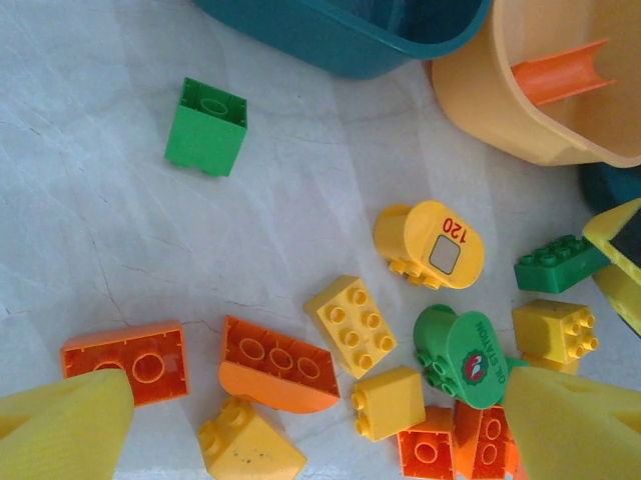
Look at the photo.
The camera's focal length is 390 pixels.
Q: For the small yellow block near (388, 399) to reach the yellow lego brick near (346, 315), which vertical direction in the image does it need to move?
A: Up.
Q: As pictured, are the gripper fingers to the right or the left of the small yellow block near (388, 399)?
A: Left.
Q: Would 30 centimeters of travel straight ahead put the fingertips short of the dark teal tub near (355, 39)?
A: No.
